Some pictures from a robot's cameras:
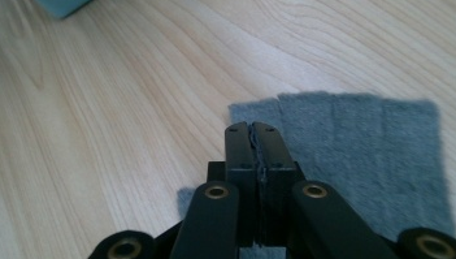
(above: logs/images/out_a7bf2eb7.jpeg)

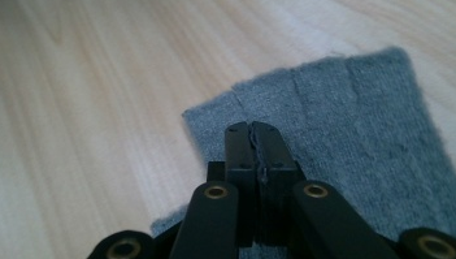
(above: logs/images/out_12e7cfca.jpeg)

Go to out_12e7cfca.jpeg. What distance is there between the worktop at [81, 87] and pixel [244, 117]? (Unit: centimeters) About 9.1 cm.
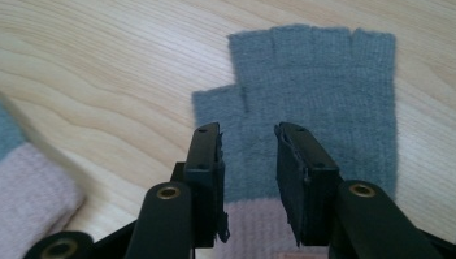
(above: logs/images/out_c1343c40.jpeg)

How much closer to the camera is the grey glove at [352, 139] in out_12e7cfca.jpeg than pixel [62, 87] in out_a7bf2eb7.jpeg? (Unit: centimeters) 7.4 cm.
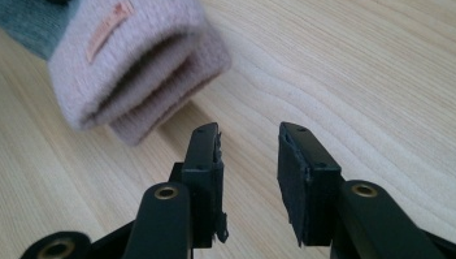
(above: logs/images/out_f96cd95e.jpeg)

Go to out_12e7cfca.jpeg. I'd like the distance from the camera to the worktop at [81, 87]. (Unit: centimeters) About 14.2 cm.
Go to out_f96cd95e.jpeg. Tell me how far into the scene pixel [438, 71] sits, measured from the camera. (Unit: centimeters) About 19.2 cm.
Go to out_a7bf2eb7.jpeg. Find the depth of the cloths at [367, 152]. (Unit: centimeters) About 12.5 cm.
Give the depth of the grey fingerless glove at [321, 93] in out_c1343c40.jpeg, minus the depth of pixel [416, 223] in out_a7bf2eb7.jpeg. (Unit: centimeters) 4.9 cm.
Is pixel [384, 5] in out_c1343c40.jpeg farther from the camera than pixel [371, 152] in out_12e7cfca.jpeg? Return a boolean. True
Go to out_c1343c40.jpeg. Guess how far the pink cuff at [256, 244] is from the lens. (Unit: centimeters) About 14.3 cm.
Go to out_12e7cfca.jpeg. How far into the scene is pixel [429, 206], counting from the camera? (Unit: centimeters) About 8.4 cm.
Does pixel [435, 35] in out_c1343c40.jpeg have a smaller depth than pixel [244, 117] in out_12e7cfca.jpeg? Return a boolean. False
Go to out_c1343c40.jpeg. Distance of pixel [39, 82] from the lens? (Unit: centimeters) About 18.5 cm.
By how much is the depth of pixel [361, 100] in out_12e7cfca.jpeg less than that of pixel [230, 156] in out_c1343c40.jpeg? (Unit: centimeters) 5.9 cm.
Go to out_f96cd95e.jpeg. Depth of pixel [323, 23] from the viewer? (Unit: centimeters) About 22.2 cm.
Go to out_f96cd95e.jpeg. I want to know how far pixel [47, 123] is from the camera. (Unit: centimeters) About 22.8 cm.
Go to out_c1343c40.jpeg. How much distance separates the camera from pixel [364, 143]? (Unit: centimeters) About 14.7 cm.
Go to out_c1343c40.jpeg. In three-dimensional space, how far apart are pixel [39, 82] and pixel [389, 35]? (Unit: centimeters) About 22.5 cm.
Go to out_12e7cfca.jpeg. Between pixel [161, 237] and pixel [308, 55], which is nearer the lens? Pixel [161, 237].
